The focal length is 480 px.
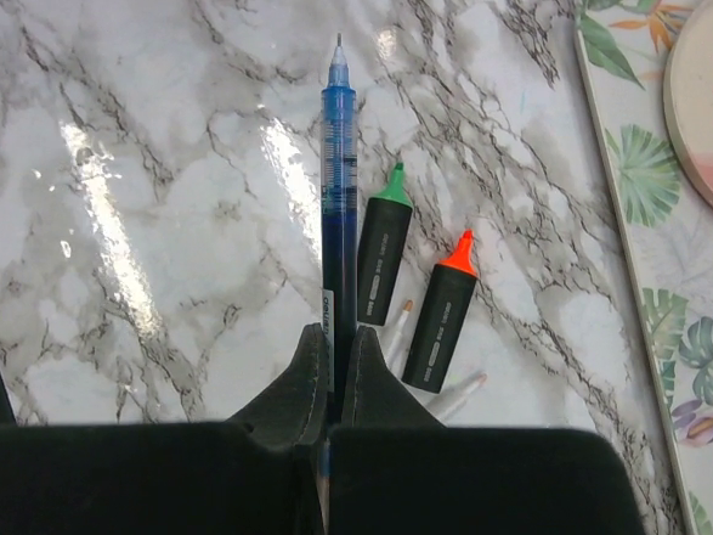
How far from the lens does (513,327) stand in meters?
0.30

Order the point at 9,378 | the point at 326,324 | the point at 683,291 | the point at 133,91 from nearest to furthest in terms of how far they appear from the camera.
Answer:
the point at 326,324 < the point at 9,378 < the point at 133,91 < the point at 683,291

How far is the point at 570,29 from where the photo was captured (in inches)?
13.21

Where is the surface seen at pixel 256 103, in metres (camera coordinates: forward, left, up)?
(0.296, 0.061, 0.101)

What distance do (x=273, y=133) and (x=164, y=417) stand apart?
0.18 m

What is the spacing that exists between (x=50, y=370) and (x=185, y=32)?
0.700ft

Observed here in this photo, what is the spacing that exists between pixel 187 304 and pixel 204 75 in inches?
5.51

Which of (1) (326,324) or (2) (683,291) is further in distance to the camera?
(2) (683,291)

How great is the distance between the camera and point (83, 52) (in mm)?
286

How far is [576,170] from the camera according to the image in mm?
319

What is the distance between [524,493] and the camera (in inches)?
1.21

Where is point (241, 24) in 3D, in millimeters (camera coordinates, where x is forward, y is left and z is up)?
(302, 73, 153)

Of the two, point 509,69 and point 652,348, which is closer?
point 652,348

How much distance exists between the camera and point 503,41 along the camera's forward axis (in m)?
0.33

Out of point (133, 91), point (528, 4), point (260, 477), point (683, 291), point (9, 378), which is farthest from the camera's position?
point (528, 4)

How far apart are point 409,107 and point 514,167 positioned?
7.9cm

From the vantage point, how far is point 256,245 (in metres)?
0.28

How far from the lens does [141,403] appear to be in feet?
0.86

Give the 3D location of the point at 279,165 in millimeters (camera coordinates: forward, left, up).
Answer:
(292, 47, 62)

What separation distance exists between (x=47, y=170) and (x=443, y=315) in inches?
9.53

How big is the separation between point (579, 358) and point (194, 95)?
0.954 ft

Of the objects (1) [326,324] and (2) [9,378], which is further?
(2) [9,378]

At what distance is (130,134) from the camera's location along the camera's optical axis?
0.28 m
